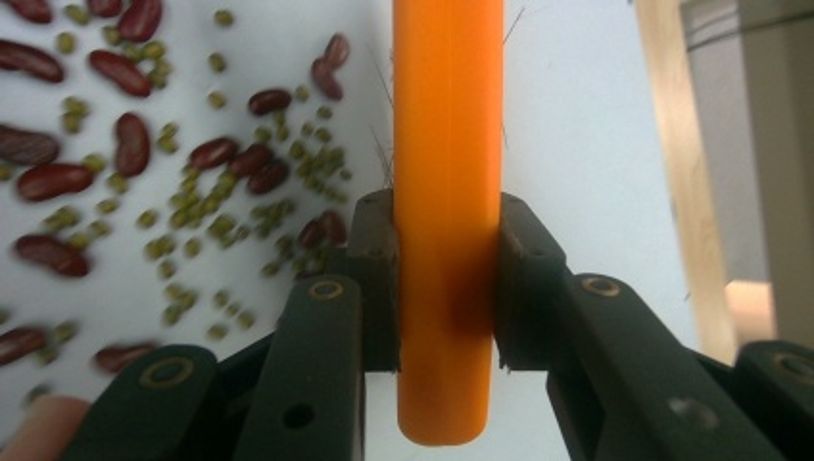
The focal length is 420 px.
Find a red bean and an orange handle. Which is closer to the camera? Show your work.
Red bean: at (48, 179), depth ≈ 10.9 cm
Orange handle: at (448, 37), depth ≈ 6.8 cm
Comparison: 6.8 < 10.9
Closer: orange handle
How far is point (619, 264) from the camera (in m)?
0.250
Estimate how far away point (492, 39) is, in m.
0.069
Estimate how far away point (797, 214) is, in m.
1.085
